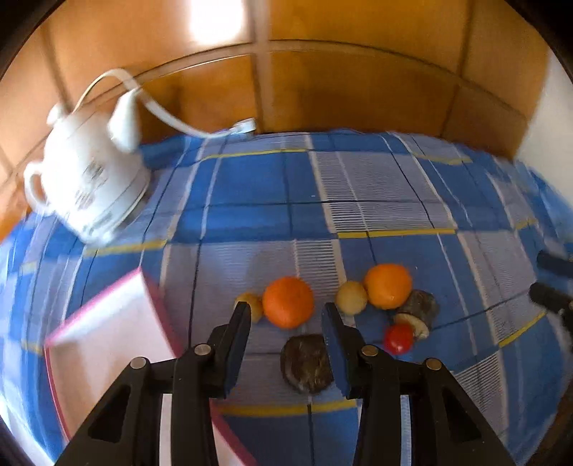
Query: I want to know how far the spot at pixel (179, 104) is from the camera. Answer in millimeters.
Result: Roughly 279 millimeters from the viewpoint.
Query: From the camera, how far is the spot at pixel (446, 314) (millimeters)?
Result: About 168 millimeters.
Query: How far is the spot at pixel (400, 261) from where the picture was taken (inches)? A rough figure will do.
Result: Maybe 8 inches.
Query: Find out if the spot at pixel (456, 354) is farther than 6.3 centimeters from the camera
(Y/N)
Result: Y
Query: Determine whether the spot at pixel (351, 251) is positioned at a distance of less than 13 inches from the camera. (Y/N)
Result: Y
